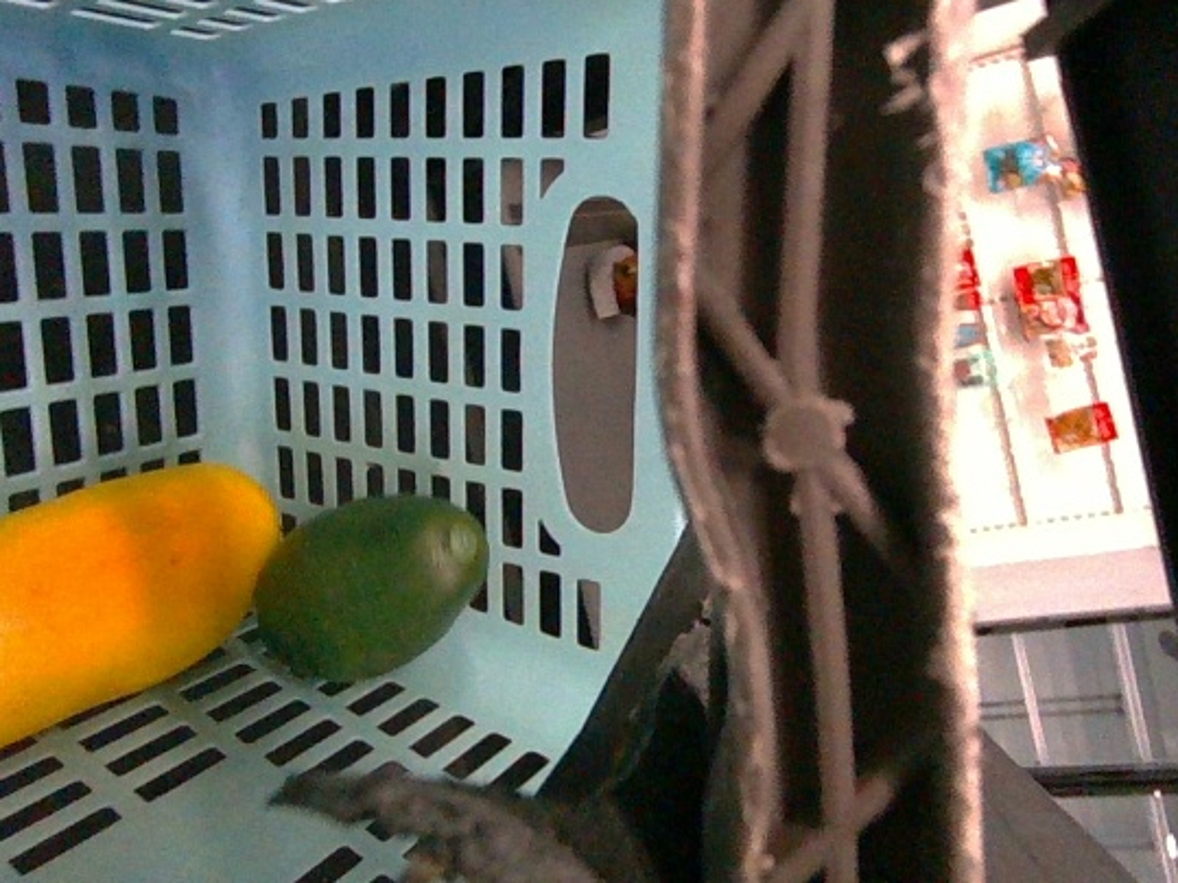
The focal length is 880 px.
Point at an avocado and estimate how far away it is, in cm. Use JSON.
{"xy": [370, 584], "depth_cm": 27.9}
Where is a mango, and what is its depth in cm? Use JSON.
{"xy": [101, 597], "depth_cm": 26.5}
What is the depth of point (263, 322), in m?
0.34
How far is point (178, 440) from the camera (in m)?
0.33
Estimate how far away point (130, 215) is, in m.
0.31
